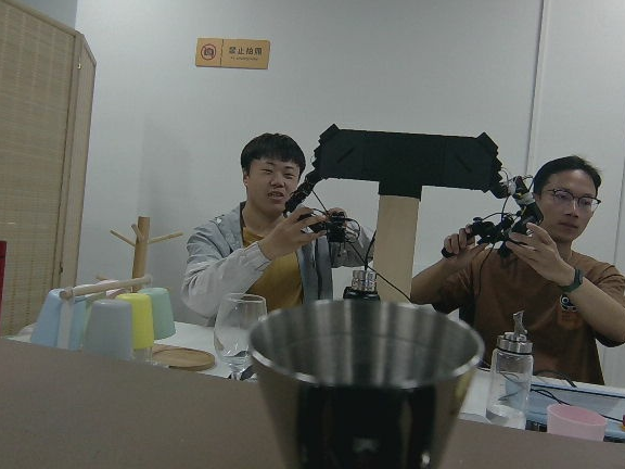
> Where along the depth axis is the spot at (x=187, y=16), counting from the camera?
roughly 268.6 centimetres
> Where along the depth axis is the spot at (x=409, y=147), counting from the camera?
roughly 118.1 centimetres
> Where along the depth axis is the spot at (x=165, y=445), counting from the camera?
roughly 44.6 centimetres
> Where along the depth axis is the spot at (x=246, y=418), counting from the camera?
roughly 52.4 centimetres
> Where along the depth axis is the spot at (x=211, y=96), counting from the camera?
roughly 266.5 centimetres
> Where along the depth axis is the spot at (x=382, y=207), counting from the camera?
roughly 120.8 centimetres
